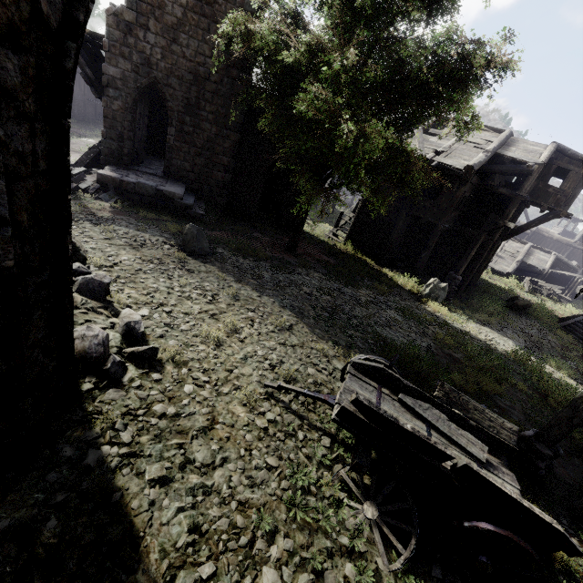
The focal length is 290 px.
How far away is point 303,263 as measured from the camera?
44.1 feet

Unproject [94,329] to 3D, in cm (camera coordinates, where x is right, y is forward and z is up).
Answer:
(-296, 437, -57)

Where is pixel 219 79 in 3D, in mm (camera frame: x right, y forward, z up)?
(-3344, 13461, 9780)

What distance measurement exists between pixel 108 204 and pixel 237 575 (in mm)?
13043

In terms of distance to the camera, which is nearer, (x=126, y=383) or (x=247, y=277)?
(x=126, y=383)

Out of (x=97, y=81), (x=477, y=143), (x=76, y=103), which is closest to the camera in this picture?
(x=97, y=81)

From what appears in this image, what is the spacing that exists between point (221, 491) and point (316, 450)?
5.14 ft

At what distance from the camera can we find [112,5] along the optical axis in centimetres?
1191

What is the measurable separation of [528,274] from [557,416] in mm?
34515

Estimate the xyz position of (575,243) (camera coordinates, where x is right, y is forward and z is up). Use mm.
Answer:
(37447, 38469, 6311)

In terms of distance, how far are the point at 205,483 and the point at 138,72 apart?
52.5ft

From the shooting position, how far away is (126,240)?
9.00m

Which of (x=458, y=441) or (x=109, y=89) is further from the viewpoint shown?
(x=109, y=89)

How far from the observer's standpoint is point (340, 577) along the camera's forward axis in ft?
10.3

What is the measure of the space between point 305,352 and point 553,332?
20239mm

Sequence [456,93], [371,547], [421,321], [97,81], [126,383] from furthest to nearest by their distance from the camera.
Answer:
[97,81]
[421,321]
[456,93]
[126,383]
[371,547]

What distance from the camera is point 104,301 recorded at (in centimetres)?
544

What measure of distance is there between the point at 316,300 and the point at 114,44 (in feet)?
44.2

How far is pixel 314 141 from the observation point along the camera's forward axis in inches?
361

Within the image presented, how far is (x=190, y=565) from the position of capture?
2762mm

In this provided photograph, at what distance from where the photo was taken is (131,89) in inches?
509

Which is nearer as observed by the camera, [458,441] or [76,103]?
[458,441]

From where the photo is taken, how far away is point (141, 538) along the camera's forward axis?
279 centimetres
